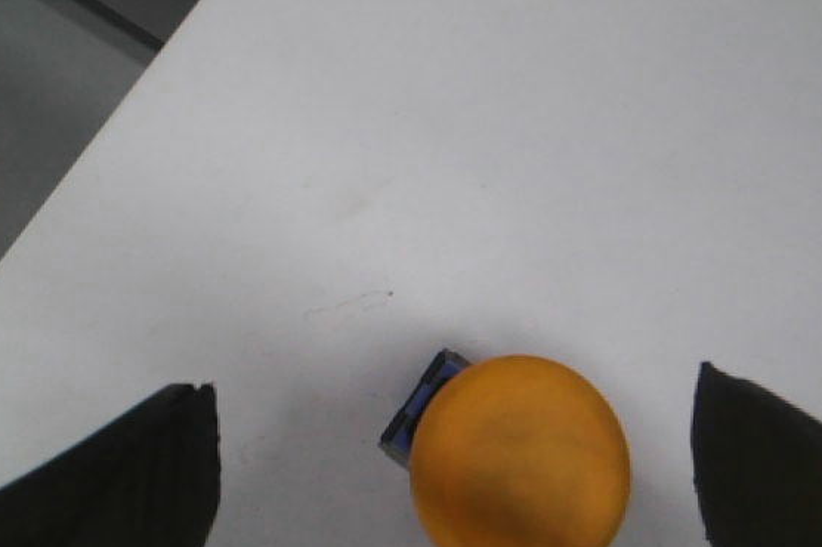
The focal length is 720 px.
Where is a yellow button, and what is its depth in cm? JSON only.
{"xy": [521, 470], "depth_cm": 12.3}
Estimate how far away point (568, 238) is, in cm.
21.0
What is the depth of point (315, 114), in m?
0.207
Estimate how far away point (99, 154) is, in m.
0.198
